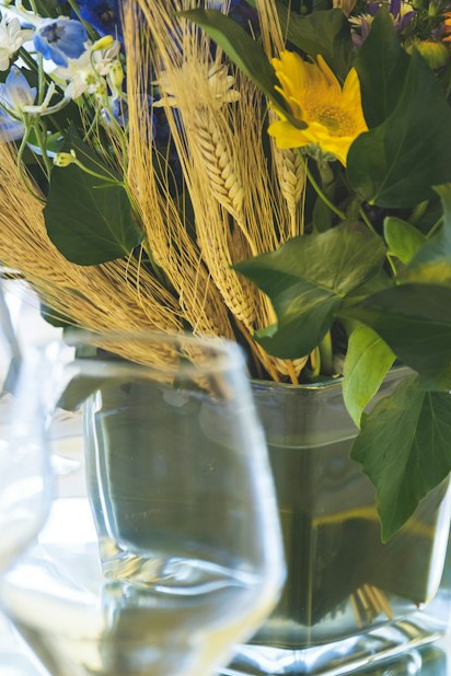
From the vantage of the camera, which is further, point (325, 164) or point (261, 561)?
point (325, 164)

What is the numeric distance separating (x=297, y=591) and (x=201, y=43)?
0.78ft

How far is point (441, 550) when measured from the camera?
2.62 feet

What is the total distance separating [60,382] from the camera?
1.54ft

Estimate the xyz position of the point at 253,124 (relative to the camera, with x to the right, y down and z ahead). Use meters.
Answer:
(0.01, -0.08, 0.67)

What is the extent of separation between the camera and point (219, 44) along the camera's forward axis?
63cm

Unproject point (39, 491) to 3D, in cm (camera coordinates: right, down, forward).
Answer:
(-5, 4, 46)

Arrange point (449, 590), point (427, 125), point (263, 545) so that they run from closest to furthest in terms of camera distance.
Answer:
point (263, 545) → point (427, 125) → point (449, 590)

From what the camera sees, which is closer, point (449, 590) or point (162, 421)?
point (162, 421)

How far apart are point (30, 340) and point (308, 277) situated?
0.85 feet

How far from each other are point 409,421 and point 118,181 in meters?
0.15

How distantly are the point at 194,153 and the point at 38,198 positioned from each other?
9 cm

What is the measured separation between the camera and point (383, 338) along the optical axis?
629mm

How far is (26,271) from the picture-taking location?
719mm

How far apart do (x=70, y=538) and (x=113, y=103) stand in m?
0.22

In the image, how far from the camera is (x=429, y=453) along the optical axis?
691 millimetres

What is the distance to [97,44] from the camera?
674 mm

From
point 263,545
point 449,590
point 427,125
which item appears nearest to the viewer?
point 263,545

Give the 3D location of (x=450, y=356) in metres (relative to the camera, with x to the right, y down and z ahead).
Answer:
(0.08, 0.01, 0.64)

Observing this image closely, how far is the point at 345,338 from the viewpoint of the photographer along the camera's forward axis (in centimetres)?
72

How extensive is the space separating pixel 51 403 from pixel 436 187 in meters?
0.22

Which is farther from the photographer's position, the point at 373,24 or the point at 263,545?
the point at 373,24

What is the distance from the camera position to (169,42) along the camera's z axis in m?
0.65
